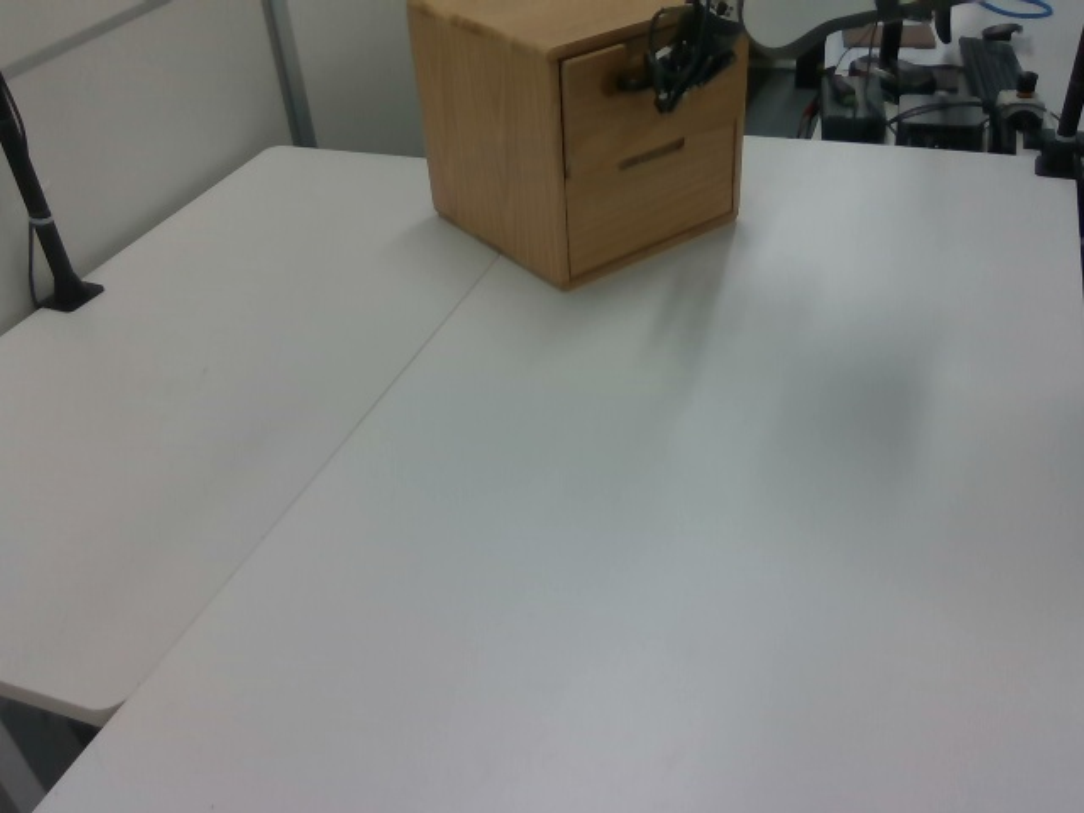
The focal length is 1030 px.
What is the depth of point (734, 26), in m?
1.191
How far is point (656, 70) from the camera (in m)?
1.247
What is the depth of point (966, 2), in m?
0.940
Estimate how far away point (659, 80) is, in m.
1.270
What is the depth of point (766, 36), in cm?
104.3
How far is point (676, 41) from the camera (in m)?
1.234
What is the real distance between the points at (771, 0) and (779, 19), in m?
0.020
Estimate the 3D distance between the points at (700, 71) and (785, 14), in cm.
26.9
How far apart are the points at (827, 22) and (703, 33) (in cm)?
21.9
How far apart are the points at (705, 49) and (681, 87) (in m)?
0.101
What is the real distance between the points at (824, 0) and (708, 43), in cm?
22.8
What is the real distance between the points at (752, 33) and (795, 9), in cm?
5.3
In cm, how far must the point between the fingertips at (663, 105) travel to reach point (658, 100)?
2.4
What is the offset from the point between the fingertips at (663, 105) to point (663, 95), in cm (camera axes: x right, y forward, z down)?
-0.4, -3.4, -0.3
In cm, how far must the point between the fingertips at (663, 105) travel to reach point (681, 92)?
3.7
